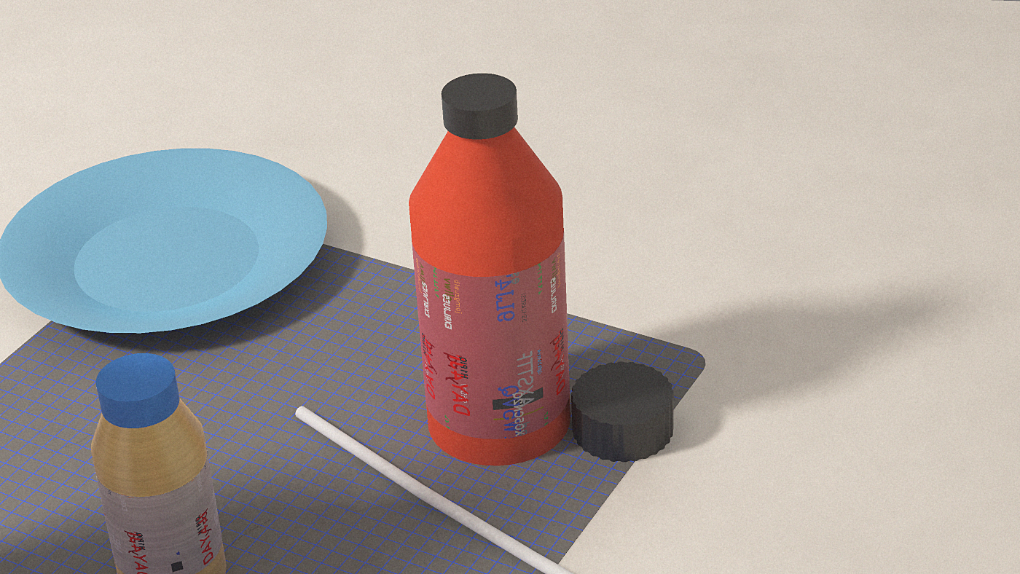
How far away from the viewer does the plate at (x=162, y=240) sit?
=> 103.1 centimetres.
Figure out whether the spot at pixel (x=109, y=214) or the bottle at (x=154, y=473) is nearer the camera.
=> The bottle at (x=154, y=473).
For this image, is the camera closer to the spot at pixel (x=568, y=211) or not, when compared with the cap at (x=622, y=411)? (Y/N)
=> N.
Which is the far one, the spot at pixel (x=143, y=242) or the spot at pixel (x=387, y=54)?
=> The spot at pixel (x=387, y=54).
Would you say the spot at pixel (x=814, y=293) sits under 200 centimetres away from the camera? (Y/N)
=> Y.
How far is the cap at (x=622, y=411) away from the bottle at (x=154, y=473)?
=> 20.9 centimetres.
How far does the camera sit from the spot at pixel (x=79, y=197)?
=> 105.0 centimetres.
